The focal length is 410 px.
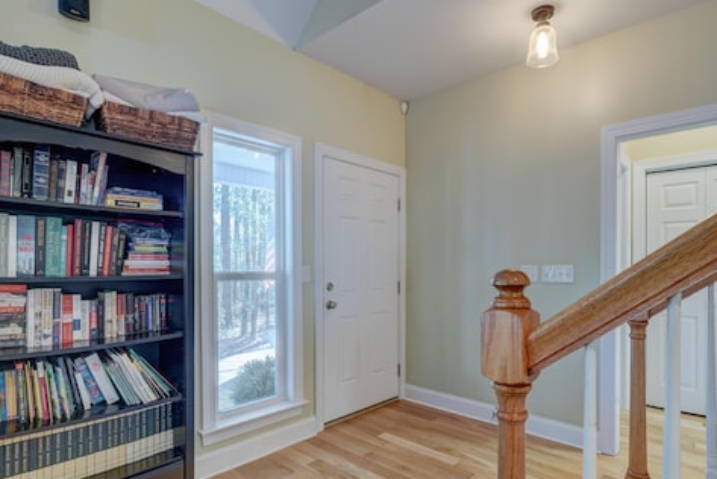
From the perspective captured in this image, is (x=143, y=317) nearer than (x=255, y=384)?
Yes

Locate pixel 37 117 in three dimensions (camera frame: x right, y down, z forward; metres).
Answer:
(-1.12, -0.42, 1.54)

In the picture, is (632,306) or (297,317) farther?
(297,317)

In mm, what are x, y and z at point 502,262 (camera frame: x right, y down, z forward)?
(1057, 182, 2946)

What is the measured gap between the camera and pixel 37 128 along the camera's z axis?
1543mm

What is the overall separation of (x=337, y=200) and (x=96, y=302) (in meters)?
1.67

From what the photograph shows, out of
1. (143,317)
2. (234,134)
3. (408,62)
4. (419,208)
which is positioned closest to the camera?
(143,317)

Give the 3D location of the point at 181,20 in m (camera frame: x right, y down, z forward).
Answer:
(-0.94, -1.15, 2.34)

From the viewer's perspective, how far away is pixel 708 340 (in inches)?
41.4

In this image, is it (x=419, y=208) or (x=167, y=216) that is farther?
(x=419, y=208)

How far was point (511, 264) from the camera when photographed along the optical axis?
2880mm

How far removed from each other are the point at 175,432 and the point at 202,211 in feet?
3.71

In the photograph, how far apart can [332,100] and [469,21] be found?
3.49 feet

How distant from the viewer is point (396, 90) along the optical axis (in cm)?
342

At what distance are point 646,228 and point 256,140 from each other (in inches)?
124

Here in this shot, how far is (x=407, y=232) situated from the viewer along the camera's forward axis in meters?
3.57

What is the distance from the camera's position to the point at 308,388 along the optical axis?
9.14 feet

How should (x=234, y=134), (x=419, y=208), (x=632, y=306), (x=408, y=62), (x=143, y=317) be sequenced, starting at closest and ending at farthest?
(x=632, y=306) → (x=143, y=317) → (x=234, y=134) → (x=408, y=62) → (x=419, y=208)

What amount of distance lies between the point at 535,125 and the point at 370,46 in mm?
1234

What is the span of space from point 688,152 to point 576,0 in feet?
5.92

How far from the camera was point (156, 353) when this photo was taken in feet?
6.73

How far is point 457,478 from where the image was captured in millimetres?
2132

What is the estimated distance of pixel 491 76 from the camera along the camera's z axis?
3079mm
